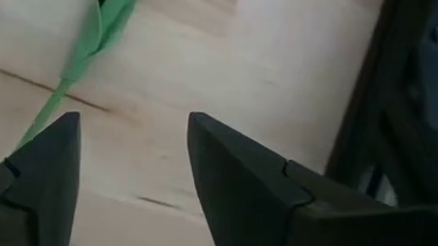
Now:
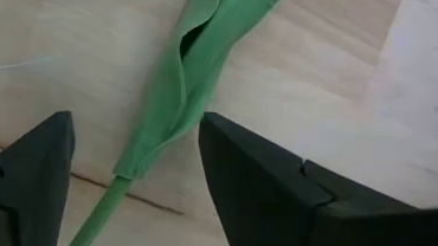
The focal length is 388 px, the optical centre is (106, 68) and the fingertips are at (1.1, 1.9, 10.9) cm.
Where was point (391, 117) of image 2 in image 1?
[243, 48]
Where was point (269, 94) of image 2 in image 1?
[161, 32]
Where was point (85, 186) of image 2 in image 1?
[39, 89]
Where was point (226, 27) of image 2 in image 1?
out of view
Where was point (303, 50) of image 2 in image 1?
[183, 4]
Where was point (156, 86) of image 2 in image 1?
[86, 24]
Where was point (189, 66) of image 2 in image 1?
[105, 10]
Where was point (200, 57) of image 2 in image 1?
[112, 4]
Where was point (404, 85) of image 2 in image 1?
[251, 26]
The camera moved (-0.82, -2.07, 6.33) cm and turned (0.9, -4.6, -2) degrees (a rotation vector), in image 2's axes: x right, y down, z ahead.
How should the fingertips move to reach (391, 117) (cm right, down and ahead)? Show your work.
Same point in image 1: (243, 48)
Lens distortion: small
With the camera's turn undone = (243, 48) rotated by (-0.9, 4.6, 2) degrees = (280, 59)
Parallax in x = 280 − 391 = -111 px
Pixels from centre = 280 − 106 = 174 px
Depth = (focal length × move right − pixels from centre × move ahead) / parallax = (388 × (-0.82) − 174 × 6.33) / (-111) = (-318.16 − 1101.42) / (-111) = -1419.58 / (-111) = 12.8 cm
Right of the camera = (x − centre x) × depth / focal length = (391 − 106) × 12.8 / 388 = 9.4 cm
Down from the camera = (y − centre y) × depth / focal length = (117 − 68) × 12.8 / 388 = 1.6 cm
Offset = (right, down, depth) − fingertips = (9.4, 1.6, 12.8) − (1.1, 1.9, 10.9) = (8.3, -0.3, 1.9) cm
Between the fingers? no
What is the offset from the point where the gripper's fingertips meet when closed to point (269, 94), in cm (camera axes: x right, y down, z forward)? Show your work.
Same point in image 1: (161, 32)
Lens distortion: small
With the camera's turn undone = (161, 32) rotated by (-0.9, 4.6, 2) degrees = (194, 40)
Parallax in x = 194 − 269 = -75 px
Pixels from centre = 194 − 106 = 88 px
Depth = (focal length × move right − pixels from centre × move ahead) / parallax = (388 × (-0.82) − 88 × 6.33) / (-75) = (-318.16 − 557.04) / (-75) = -875.2 / (-75) = 11.7 cm
Right of the camera = (x − centre x) × depth / focal length = (269 − 106) × 11.7 / 388 = 4.9 cm
Down from the camera = (y − centre y) × depth / focal length = (94 − 68) × 11.7 / 388 = 0.8 cm
Offset = (right, down, depth) − fingertips = (4.9, 0.8, 11.7) − (1.1, 1.9, 10.9) = (3.8, -1.1, 0.8) cm
Between the fingers? maybe
